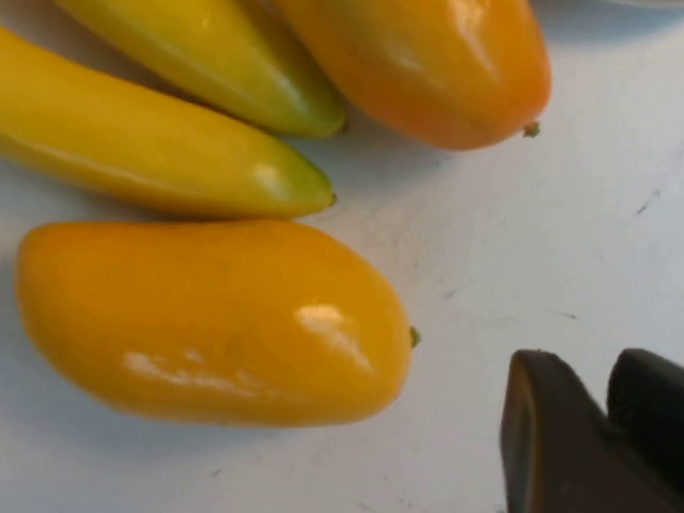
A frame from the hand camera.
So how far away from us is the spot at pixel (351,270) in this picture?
Around 19.1 centimeters.
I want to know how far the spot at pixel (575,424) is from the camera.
Around 8.3 centimeters.
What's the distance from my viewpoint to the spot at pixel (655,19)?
Around 22.7 centimeters.
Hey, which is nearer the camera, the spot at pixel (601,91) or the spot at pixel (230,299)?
The spot at pixel (230,299).
